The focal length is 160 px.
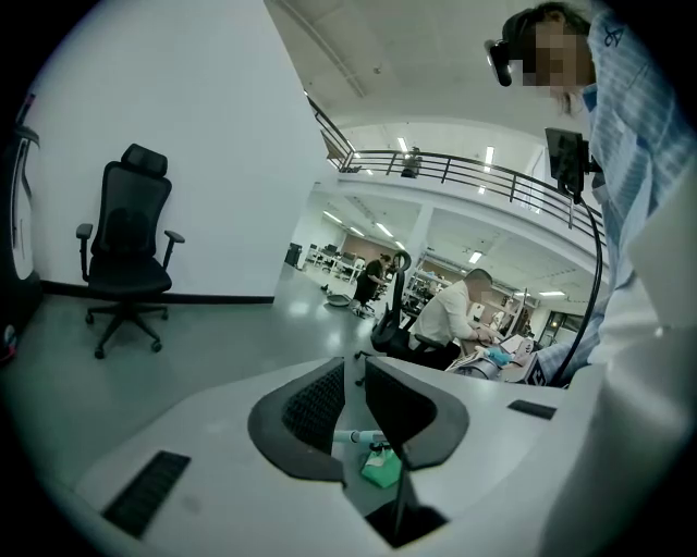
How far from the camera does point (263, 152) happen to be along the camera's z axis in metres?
1.010

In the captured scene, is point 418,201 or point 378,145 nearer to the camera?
point 418,201

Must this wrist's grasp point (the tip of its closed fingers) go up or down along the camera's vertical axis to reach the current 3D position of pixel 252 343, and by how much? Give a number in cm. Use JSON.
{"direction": "down", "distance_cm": 46.1}

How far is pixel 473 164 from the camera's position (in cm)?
206.5

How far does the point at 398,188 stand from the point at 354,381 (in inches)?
114.22

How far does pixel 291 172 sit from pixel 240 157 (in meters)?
0.451

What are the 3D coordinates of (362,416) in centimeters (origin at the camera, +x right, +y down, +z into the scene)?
(8.1, 93.3, 91.0)

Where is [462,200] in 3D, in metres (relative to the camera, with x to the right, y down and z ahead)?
(1.703, -1.176, 2.075)

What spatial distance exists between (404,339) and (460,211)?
2.186 m

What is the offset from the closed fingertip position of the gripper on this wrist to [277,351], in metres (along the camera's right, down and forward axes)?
(-0.587, 0.537, 1.068)

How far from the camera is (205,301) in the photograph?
1201 millimetres

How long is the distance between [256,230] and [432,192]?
2.557 metres

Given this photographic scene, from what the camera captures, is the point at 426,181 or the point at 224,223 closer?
the point at 224,223

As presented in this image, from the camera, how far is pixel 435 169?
233.3 centimetres

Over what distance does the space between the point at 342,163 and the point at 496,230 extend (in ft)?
10.217

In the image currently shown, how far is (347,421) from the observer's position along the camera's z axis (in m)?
0.840

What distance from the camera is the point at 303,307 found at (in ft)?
6.794

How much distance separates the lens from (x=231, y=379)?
2.496 feet

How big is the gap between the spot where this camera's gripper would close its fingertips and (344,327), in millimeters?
1962

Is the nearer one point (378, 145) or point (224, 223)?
point (224, 223)

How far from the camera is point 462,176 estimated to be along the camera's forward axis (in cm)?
215.2

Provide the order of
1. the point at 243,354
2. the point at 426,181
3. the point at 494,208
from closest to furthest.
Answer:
the point at 243,354 < the point at 494,208 < the point at 426,181

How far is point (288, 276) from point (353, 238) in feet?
8.095

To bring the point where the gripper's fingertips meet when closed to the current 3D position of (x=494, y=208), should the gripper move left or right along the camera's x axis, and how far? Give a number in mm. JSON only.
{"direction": "right", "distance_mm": 2101}

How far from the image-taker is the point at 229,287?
1.356 m

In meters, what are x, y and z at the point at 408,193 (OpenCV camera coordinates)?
(0.992, -1.436, 2.503)

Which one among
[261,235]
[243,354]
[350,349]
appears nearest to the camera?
[243,354]
